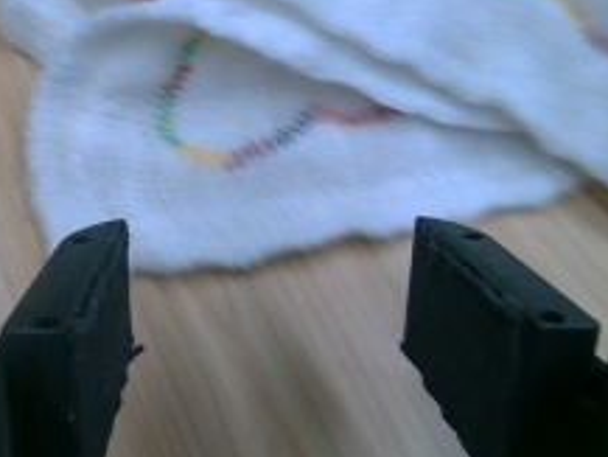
Question: what is distance of the point at <91, 133> to the camera
Use centimetres. Answer in JSON.
Answer: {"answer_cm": 14.0}

Question: what is distance of the point at <382, 396> to the camera
Use centimetres. Answer in JSON.
Answer: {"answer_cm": 12.8}

Question: what is distance of the point at <458, 276> to the camera
Use centimetres. Answer in JSON.
Answer: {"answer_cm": 8.6}

Question: what is distance of the point at <191, 133> to the camera
Use centimetres. Answer in JSON.
Answer: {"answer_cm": 14.3}

Question: what is distance of the point at <561, 211> to the camera
Use centimetres. Answer in JSON.
Answer: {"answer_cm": 15.9}

Question: what is distance of the point at <483, 278> to the camera
Use centimetres. Answer in JSON.
Answer: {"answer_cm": 8.2}

Question: In this picture, how far from the camera is the point at <497, 410>? Use centimetres. Answer in JSON.
Answer: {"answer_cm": 7.8}

